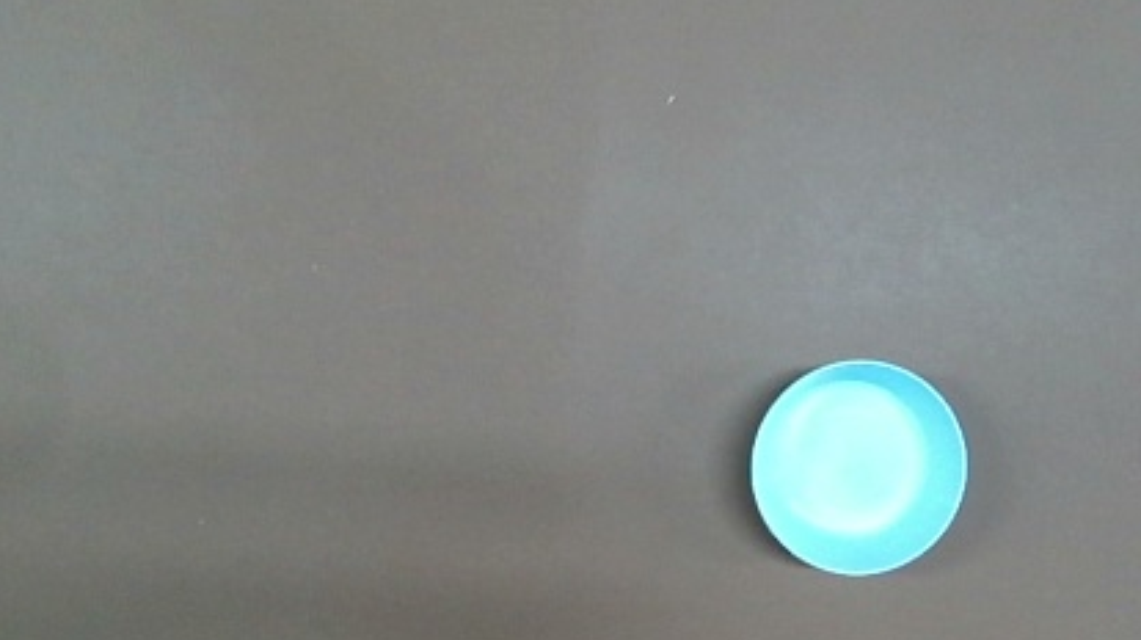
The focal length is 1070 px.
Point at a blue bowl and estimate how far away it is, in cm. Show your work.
Location: (861, 467)
Endpoints: (748, 467), (968, 467)
Size in the image = 968 - 748 = 220 px
Physical size ≈ 12.5 cm
Distance = focal length × physical size / size in the image = 1070 × 12.5 / 220 = 60.8 cm
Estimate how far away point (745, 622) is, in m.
0.65
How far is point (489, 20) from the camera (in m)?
0.61
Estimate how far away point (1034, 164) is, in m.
0.62
